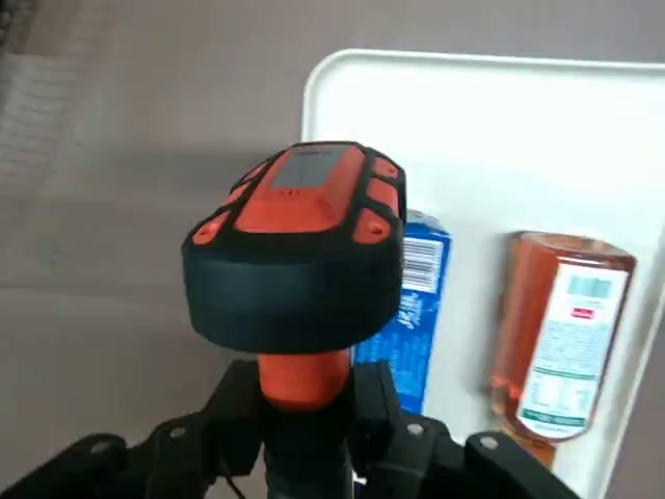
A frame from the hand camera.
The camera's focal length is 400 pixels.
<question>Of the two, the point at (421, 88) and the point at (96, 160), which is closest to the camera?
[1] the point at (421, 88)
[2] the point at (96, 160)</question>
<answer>1</answer>
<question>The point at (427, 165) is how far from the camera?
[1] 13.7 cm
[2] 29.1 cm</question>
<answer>2</answer>
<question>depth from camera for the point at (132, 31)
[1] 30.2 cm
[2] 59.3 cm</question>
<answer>1</answer>
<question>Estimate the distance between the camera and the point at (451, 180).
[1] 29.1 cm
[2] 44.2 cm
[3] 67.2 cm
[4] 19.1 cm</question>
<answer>1</answer>
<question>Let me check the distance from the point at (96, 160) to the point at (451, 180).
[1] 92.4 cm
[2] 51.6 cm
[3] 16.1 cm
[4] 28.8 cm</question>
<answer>4</answer>
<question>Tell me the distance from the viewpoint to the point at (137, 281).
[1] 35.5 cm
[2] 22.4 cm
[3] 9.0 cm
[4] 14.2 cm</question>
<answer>1</answer>
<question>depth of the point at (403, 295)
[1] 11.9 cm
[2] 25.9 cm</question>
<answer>2</answer>
